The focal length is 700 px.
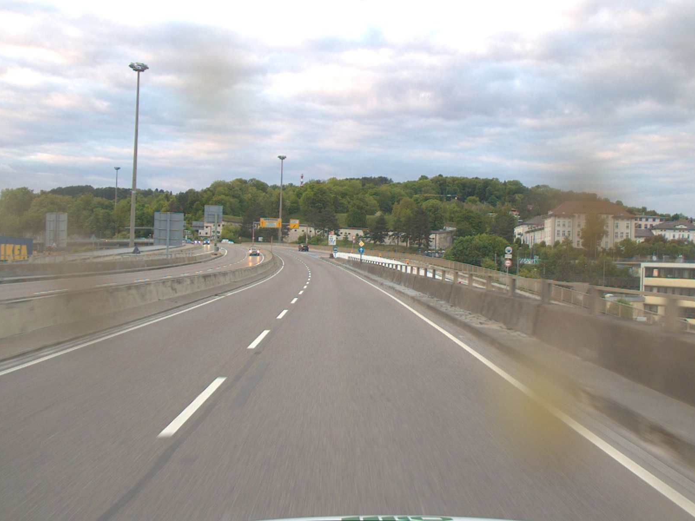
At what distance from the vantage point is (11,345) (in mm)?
11025

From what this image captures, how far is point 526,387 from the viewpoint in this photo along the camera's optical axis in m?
8.49

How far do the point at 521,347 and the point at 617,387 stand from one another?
11.1 ft

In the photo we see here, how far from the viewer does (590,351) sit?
31.3 ft

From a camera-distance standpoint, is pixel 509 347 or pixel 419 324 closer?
pixel 509 347

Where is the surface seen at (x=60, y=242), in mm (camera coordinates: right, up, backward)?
(-31626, 1886, -77870)

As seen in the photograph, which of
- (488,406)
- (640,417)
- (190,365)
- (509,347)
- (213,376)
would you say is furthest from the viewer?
(509,347)

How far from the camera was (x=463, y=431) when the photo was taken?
6.25 meters

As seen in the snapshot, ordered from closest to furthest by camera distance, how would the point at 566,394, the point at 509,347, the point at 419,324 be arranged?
the point at 566,394, the point at 509,347, the point at 419,324

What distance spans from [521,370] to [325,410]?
3.75 meters

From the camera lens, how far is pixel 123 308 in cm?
1797

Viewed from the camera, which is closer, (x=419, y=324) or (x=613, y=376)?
(x=613, y=376)

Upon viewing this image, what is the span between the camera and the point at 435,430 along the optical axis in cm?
632

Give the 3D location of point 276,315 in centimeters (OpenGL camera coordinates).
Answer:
(-189, -140, -1880)

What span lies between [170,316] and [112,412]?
442 inches

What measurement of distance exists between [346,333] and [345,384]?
18.5 ft

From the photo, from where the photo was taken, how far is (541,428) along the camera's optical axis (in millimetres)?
6500

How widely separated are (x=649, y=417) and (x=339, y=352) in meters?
6.12

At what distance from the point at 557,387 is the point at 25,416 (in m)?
5.88

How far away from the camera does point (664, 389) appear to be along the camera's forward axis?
729cm

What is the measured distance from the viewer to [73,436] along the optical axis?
236 inches

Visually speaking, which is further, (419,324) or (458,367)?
(419,324)

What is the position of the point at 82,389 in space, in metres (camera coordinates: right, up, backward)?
(-3.07, -1.43, -8.22)
